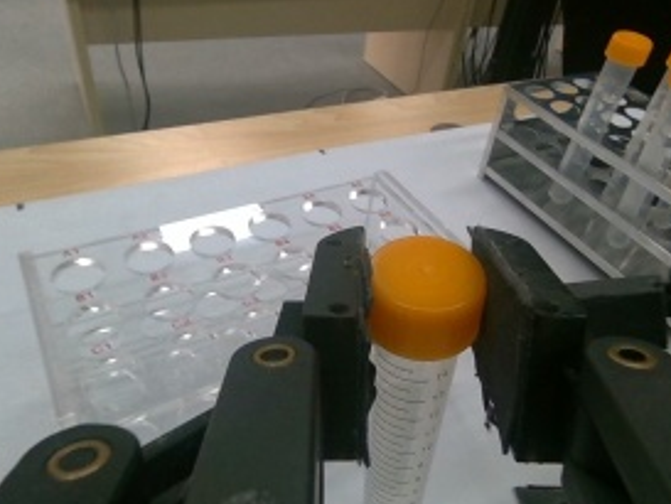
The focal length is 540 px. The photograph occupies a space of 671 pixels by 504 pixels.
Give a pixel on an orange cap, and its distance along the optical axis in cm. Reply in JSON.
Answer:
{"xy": [426, 298], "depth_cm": 8.6}

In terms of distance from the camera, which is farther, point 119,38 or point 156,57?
point 156,57

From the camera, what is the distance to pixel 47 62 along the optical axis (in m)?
2.08

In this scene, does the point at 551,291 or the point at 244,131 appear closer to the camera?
the point at 551,291

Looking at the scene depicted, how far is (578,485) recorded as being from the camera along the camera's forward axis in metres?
0.07

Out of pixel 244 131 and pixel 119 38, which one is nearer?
pixel 244 131

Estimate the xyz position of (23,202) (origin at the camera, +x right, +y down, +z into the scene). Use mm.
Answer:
(-185, -29, 326)

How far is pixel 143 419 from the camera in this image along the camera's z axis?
0.16 metres

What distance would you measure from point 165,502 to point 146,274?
141 millimetres

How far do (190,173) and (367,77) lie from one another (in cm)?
194.9

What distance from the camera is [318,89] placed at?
6.858 feet

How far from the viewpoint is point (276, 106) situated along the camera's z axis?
1938 millimetres

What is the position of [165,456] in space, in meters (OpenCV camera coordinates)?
(-0.021, 0.025, 0.065)

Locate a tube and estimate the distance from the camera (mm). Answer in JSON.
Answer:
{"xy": [401, 446], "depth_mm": 102}

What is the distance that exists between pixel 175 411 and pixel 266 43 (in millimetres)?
2460

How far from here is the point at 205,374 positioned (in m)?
0.17

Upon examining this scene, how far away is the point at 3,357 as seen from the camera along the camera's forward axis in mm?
243

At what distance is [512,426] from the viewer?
81mm

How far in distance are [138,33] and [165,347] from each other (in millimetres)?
1398
